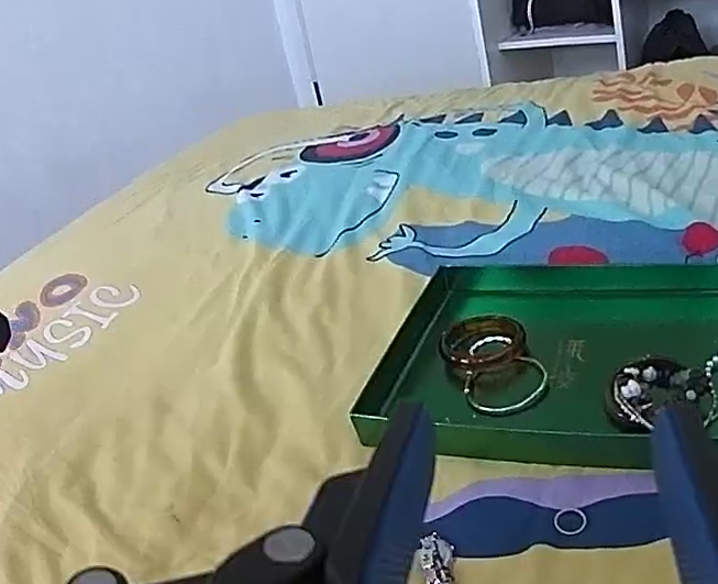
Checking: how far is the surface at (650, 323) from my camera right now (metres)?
0.553m
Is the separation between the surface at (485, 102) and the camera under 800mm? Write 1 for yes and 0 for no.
0
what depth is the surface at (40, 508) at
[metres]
0.556m
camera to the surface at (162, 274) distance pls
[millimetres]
934mm
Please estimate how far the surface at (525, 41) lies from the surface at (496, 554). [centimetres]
166.8cm
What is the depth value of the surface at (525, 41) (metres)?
1.776m
